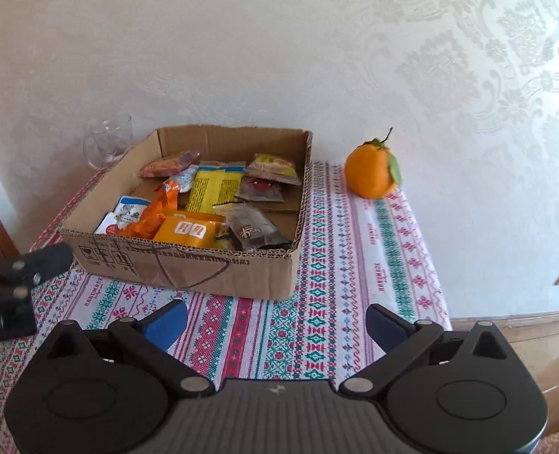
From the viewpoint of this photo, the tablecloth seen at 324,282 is 28.0 cm away.
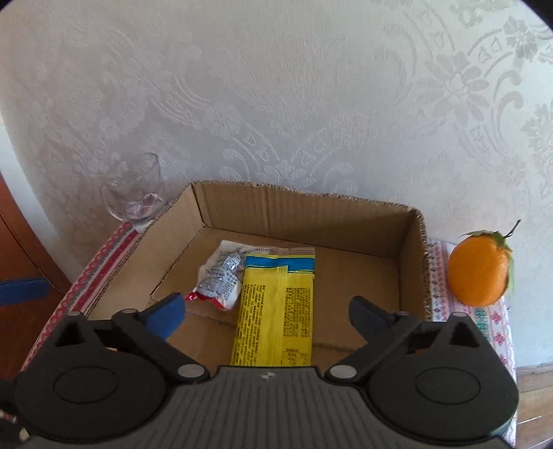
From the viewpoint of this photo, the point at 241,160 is 30.5 cm away.
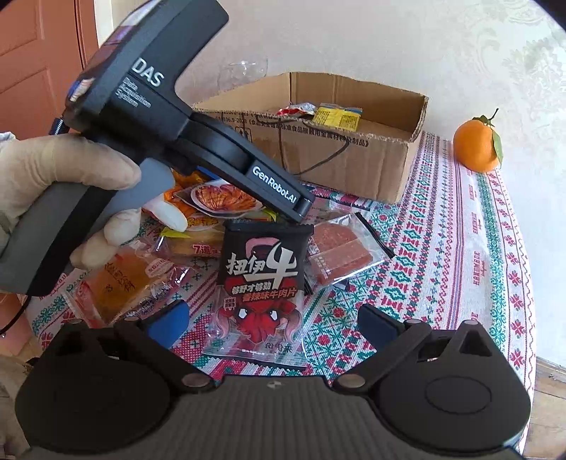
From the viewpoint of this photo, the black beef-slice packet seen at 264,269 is 14.7 cm away.
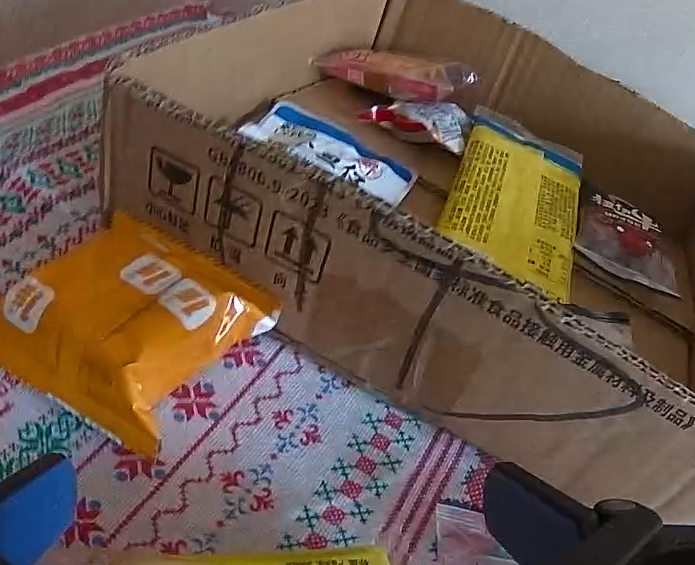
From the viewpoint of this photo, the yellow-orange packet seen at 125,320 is 16.9 cm away.
